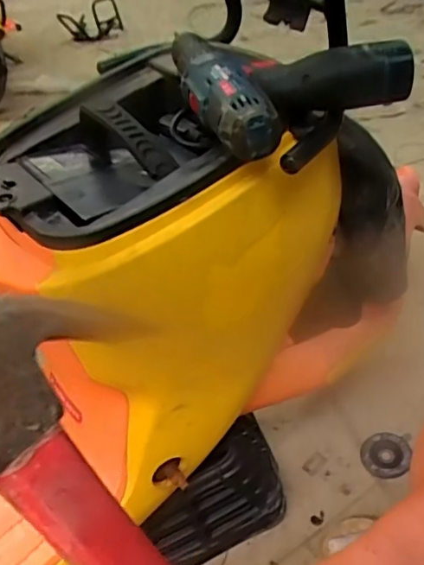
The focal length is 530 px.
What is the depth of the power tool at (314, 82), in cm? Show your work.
Edge pixels: (173, 61), (414, 70)
True size across the line of sight: about 21.8 cm
Size in pixels = sqrt((414 - 173)^2 + (70 - 61)^2) = 241 px
Depth = focal length * true size / size in pixels = 530 * 21.8 / 241 = 47.9 cm
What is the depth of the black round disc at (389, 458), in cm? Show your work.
Edge pixels: (360, 455), (411, 455)
True size across the line of sight: about 9.5 cm
Size in pixels = 411 - 360 = 51 px
Depth = focal length * true size / size in pixels = 530 * 9.5 / 51 = 98.7 cm
